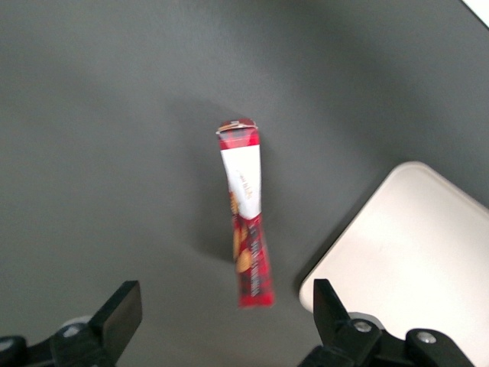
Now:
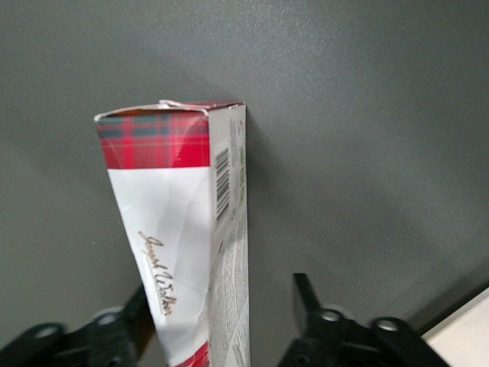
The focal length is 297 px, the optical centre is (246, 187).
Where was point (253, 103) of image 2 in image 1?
[253, 119]
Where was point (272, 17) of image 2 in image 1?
[259, 78]
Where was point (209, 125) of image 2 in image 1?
[256, 131]
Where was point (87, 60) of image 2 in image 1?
[166, 105]
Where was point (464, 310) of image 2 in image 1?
[366, 208]
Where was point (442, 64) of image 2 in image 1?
[336, 93]
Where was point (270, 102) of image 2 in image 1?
[262, 118]
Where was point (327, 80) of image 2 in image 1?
[287, 105]
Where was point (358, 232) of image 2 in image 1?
[312, 176]
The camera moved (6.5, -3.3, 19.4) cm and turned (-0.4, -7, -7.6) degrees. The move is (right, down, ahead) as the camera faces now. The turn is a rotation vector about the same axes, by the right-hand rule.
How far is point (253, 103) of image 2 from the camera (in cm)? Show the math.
In image 1: (253, 119)
Lens distortion: small
Corrected for the turn = (253, 119) rotated by (0.4, 7, 7.6) degrees = (299, 120)
Parallax in x = 299 - 253 = 46 px
Pixels from centre = 299 - 246 = 53 px
Depth = (focal length × move right - pixels from centre × move ahead) / parallax = (297 × 6.5 - 53 × 19.4) / 46 = (1930.5 - 1028.2) / 46 = 902.3 / 46 = 19.6 cm
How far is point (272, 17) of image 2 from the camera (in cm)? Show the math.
In image 1: (259, 78)
Lens distortion: small
Corrected for the turn = (259, 78) rotated by (0.4, 7, 7.6) degrees = (311, 79)
Parallax in y = 79 - 17 = 62 px
Pixels from centre = 79 - 187 = -108 px
Depth = (focal length × move down - pixels from centre × move ahead) / parallax = (297 × (-3.3) - (-108) × 19.4) / 62 = (-980.1 - (-2095.2)) / 62 = 1115.1 / 62 = 18.0 cm
